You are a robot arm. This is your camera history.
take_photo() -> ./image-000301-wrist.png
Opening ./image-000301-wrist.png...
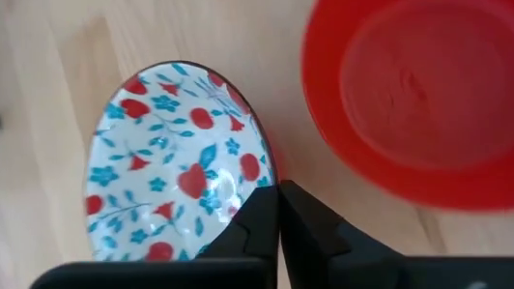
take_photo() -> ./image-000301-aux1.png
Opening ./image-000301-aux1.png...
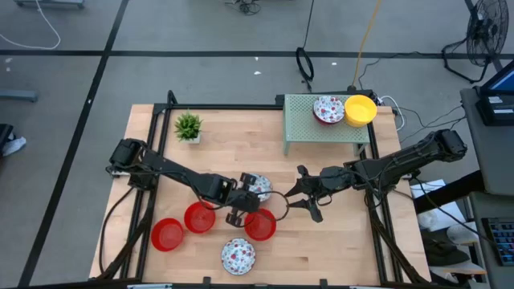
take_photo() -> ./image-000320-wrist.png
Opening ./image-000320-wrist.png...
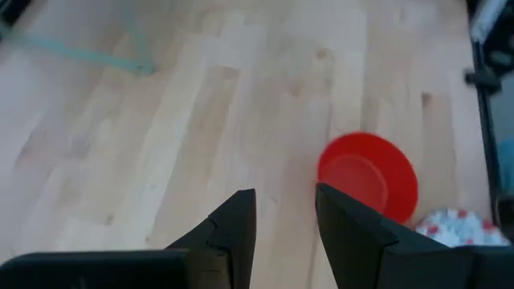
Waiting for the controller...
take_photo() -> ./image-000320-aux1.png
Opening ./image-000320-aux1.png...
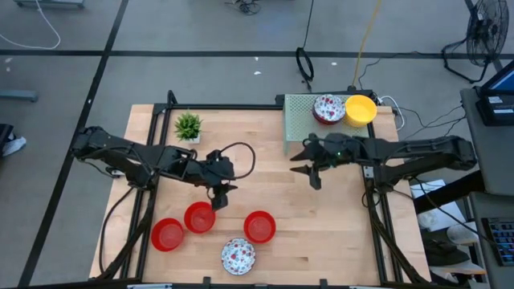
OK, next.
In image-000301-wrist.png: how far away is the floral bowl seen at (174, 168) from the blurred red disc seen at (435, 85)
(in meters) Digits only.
0.143
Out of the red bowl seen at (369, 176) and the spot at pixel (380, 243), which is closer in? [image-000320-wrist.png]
spot at pixel (380, 243)
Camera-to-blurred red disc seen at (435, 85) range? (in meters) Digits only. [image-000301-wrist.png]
0.157
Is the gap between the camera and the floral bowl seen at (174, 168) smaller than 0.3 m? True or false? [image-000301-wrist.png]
true
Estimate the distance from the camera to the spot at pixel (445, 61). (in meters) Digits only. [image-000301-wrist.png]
0.156
